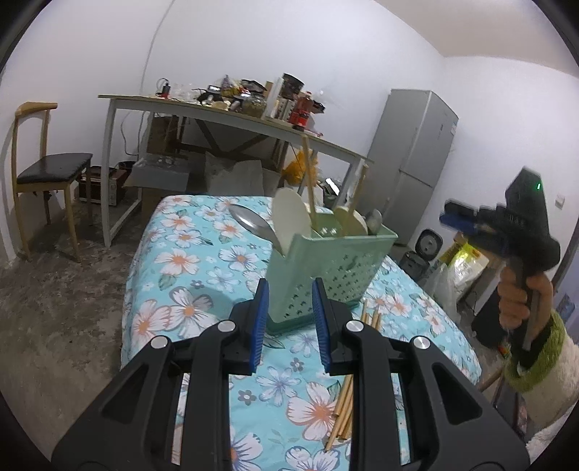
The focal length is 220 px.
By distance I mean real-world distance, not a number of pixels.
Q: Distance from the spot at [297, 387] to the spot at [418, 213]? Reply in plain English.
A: I get 2.44 m.
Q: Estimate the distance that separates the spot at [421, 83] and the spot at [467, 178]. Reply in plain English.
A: About 1.40 m apart.
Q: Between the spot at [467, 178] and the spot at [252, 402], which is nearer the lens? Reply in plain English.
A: The spot at [252, 402] is nearer.
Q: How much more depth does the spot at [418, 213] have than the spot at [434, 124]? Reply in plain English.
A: 0.52 m, approximately.
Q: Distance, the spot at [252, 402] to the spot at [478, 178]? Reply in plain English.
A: Estimated: 2.47 m.
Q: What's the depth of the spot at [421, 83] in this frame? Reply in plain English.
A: Roughly 2.02 m.
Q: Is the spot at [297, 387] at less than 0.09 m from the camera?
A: No.
